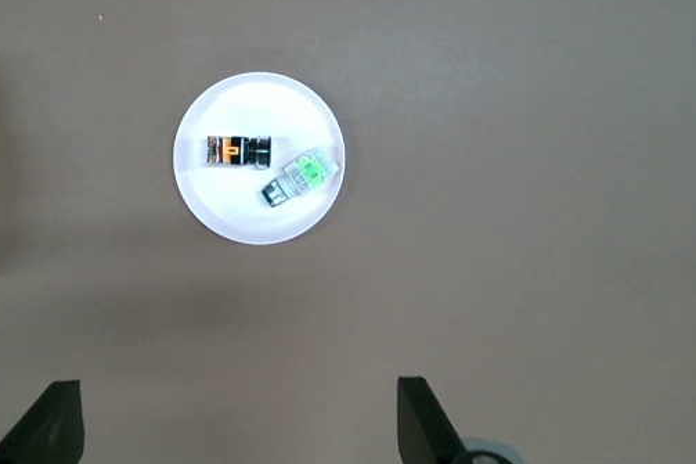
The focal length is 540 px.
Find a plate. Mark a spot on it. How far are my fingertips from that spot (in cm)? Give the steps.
Where the fingertips would meet: pixel (239, 388), depth ~ 16.4 cm
Plate: pixel (253, 104), depth ~ 58.3 cm
Forward = object depth - fingertip depth = 58.3 - 16.4 = 41.9 cm
Right of the fingertips ~ -1.1 cm
Down from the fingertips ~ -15.6 cm
Straight-line distance = sqrt(forward**2 + right**2 + down**2) = sqrt(41.9**2 + (-1.1)**2 + (-15.6)**2) = 44.7 cm
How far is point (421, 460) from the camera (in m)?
0.123
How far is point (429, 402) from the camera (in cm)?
13.2
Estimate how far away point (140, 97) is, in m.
0.591
